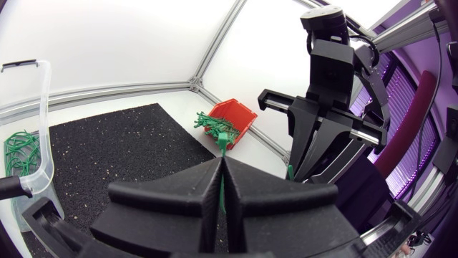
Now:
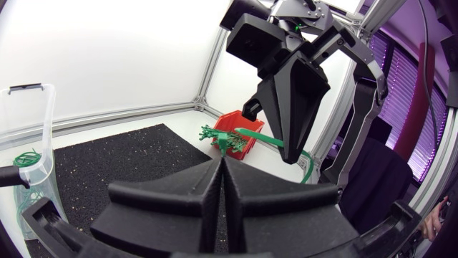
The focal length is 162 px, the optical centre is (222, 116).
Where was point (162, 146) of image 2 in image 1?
[155, 128]
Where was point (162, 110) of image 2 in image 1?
[157, 88]
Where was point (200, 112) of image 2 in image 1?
[194, 93]
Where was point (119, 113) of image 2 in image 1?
[114, 89]
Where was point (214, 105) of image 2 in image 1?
[209, 88]
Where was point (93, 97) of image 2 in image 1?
[89, 71]
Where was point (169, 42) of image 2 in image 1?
[175, 20]
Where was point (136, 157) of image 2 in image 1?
[129, 139]
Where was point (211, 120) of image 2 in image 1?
[204, 103]
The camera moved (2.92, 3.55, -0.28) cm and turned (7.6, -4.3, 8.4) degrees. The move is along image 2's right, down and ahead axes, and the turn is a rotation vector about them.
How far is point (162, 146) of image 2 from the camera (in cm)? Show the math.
Match in image 1: (155, 128)
Lens distortion: small
Without the rotation = (155, 128) rotated by (-7.6, 4.3, -8.4) degrees = (171, 158)
Disparity in y = 158 - 146 = 12 px
Pixels from centre = 158 - 116 = 42 px
Depth = (focal length * move down - pixels from centre * move ahead) / disparity = (162 * 3.55 - 42 * (-0.28)) / 12 = (575.1 - (-11.76)) / 12 = 586.86 / 12 = 48.9 cm
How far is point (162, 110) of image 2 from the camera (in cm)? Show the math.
Match in image 1: (157, 88)
Lens distortion: too large to triangulate
Estimated depth ≈ 72.1 cm
